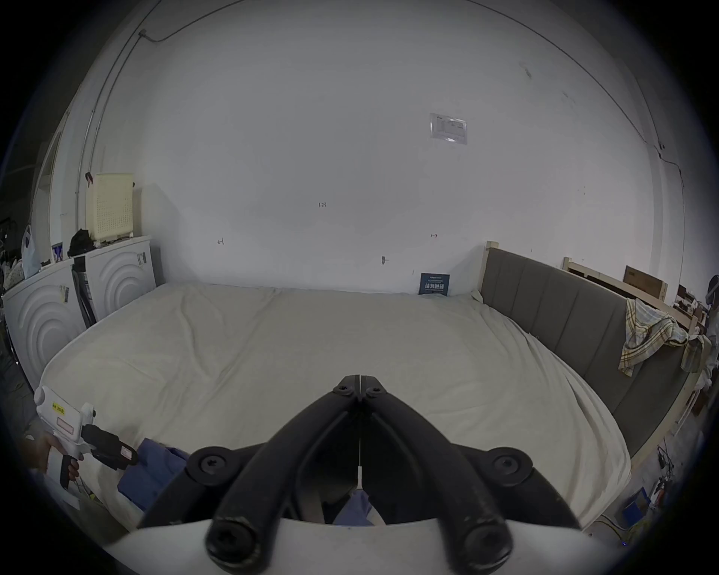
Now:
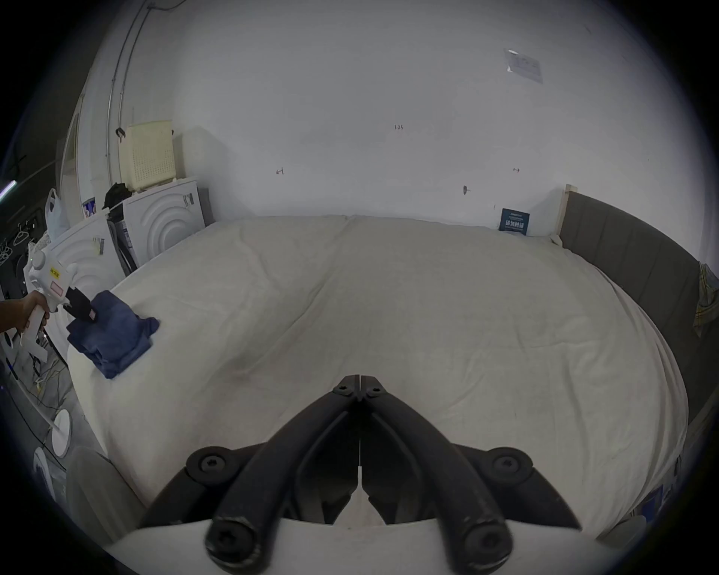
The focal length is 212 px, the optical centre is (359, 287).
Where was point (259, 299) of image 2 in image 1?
[187, 373]
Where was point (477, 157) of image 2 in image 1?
[395, 228]
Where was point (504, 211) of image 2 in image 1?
[424, 275]
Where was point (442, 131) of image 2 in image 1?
[362, 207]
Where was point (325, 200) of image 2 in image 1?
[258, 271]
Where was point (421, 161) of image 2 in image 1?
[342, 237]
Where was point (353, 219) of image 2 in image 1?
[279, 293]
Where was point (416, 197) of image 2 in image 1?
[337, 269]
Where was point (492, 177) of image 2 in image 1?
[410, 246]
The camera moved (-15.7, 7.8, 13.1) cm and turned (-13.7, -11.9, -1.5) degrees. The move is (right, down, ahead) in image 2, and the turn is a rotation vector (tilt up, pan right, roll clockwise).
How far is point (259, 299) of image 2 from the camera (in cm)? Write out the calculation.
Match in image 1: (187, 373)
Lens distortion: too large to triangulate
Estimated depth ≈ 42.3 cm
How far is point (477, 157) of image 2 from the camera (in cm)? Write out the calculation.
Match in image 1: (395, 228)
Lens distortion: too large to triangulate
Estimated depth ≈ 79.9 cm
